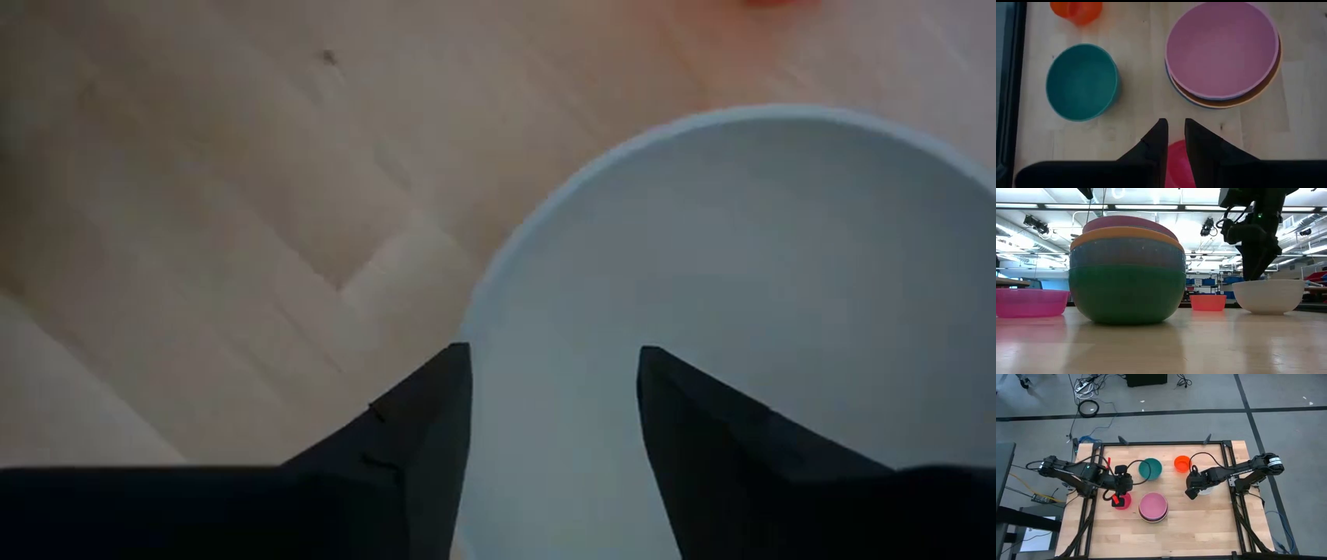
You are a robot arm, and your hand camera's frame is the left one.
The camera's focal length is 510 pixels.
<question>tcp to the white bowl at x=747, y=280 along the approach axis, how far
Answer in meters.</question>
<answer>0.070 m along the approach axis.</answer>
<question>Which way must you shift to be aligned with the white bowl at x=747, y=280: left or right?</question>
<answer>From what I can see, right.</answer>
